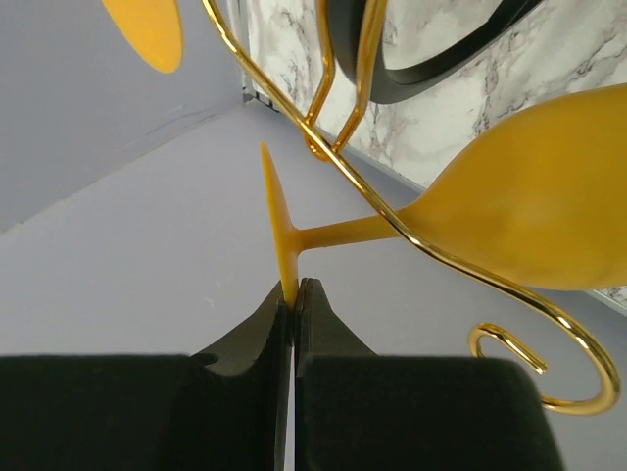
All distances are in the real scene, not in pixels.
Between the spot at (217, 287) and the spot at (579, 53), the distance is 37.1 cm.
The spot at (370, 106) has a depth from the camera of 43.1 cm.
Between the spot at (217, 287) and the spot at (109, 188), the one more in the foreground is the spot at (217, 287).
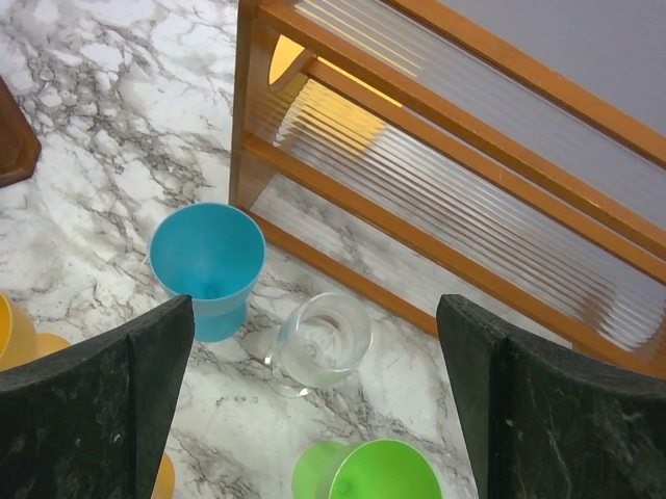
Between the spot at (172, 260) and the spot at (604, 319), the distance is 55.2 cm.
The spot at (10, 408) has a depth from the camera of 6.3 cm.
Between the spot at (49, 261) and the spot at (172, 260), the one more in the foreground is the spot at (172, 260).
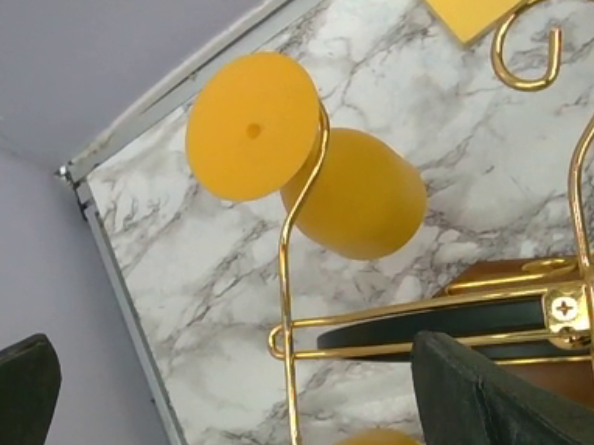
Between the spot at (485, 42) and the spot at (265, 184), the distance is 33.0 cm.
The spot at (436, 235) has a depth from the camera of 51.4 cm.
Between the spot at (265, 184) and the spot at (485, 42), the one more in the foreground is the spot at (265, 184).
